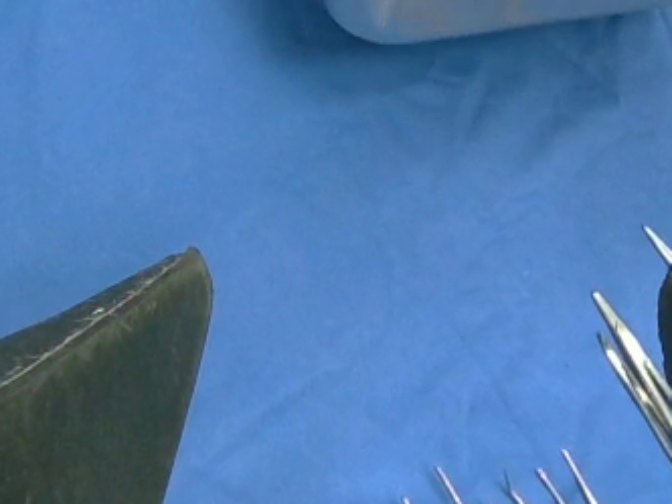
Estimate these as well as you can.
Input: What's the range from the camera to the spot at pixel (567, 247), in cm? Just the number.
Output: 38.5
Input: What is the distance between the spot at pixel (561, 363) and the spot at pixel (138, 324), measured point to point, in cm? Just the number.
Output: 28.9
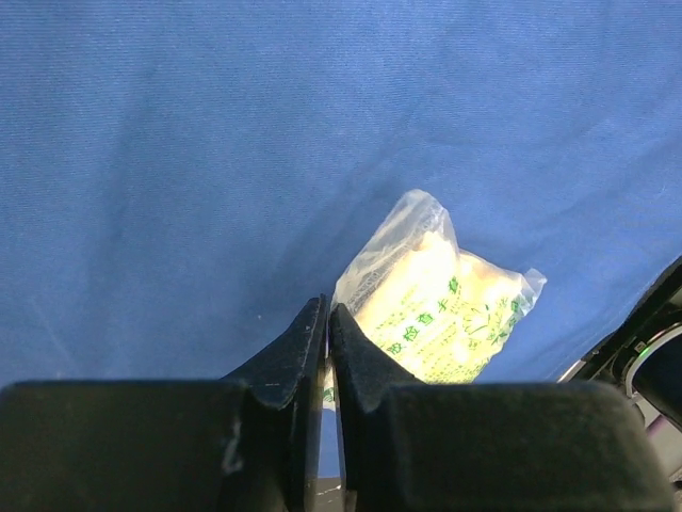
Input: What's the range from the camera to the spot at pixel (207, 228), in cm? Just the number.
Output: 14.1
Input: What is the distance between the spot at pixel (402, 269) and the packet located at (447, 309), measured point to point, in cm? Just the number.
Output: 2.6
